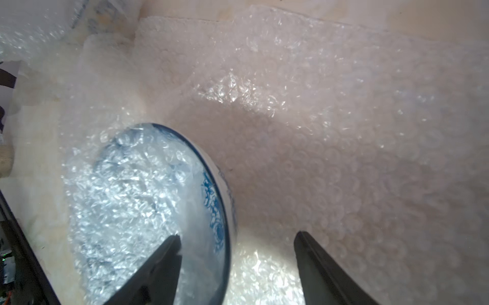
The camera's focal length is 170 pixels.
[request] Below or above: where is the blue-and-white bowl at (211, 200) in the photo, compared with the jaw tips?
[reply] In the photo, the blue-and-white bowl at (211, 200) is above the jaw tips.
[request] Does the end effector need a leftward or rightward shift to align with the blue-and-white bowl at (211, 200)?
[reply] For the blue-and-white bowl at (211, 200), it's left.
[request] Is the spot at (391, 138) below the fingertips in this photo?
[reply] No.
